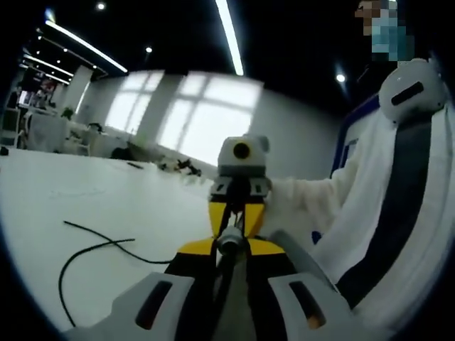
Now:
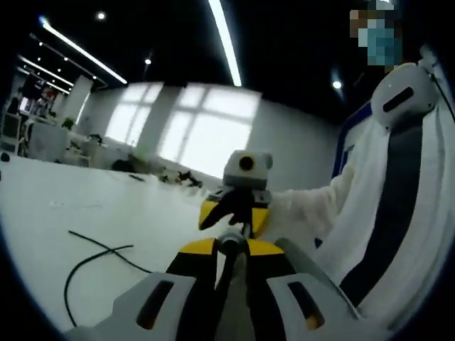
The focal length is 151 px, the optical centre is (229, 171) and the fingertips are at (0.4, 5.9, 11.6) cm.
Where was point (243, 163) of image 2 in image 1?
[238, 150]
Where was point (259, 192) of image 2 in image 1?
[256, 180]
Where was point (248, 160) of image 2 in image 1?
[243, 148]
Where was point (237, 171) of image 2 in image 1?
[232, 160]
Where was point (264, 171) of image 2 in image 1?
[264, 157]
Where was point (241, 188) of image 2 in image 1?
[239, 175]
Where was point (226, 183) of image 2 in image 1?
[221, 174]
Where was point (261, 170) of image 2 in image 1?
[257, 157]
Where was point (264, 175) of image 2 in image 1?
[264, 161]
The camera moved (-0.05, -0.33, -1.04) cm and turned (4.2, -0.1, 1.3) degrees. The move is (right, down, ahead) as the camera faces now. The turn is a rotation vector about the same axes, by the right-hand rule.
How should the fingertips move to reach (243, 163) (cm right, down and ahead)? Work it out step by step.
Same point in image 1: (238, 150)
Lens distortion: small
Without the rotation = (238, 150) rotated by (-4.2, 0.1, -1.3) degrees = (238, 161)
Shift in x = 238 - 243 = -5 px, too small to triangulate
Depth ≈ 25.2 cm
Right of the camera = (x - centre x) × depth / focal length = (243 - 229) × 25.2 / 151 = 2.3 cm
Down from the camera = (y - centre y) × depth / focal length = (163 - 171) × 25.2 / 151 = -1.3 cm
Offset = (right, down, depth) - fingertips = (2.3, -1.3, 25.2) - (0.4, 5.9, 11.6) = (1.9, -7.2, 13.6) cm
Between the fingers? no
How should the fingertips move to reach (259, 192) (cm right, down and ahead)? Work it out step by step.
Same point in image 1: (256, 180)
Lens distortion: small
Without the rotation = (256, 180) rotated by (-4.2, 0.1, -1.3) degrees = (257, 191)
Shift in x = 257 - 259 = -2 px, too small to triangulate
Depth ≈ 23.9 cm
Right of the camera = (x - centre x) × depth / focal length = (259 - 229) × 23.9 / 151 = 4.7 cm
Down from the camera = (y - centre y) × depth / focal length = (192 - 171) × 23.9 / 151 = 3.3 cm
Offset = (right, down, depth) - fingertips = (4.7, 3.3, 23.9) - (0.4, 5.9, 11.6) = (4.3, -2.6, 12.3) cm
Between the fingers? no
